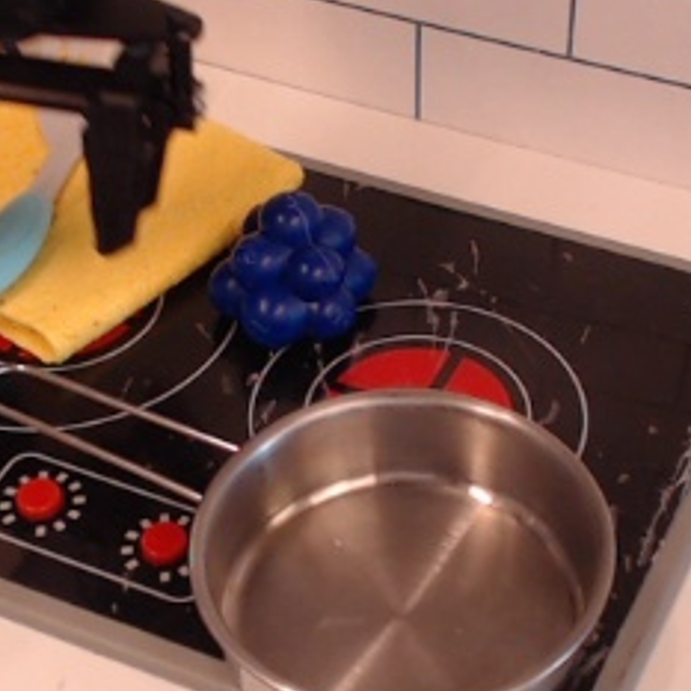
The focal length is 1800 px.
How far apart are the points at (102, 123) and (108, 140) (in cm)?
0.5
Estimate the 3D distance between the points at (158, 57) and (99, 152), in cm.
2.8
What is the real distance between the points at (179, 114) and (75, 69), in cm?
3.0
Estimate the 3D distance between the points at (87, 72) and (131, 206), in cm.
3.5
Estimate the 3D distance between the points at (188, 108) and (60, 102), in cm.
3.4
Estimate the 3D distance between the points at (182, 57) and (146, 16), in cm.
1.3
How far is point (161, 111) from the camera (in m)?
0.456
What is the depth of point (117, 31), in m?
0.440
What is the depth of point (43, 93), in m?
0.461
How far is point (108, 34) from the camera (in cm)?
44.1
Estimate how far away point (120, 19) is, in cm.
44.3
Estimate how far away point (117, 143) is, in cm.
45.4
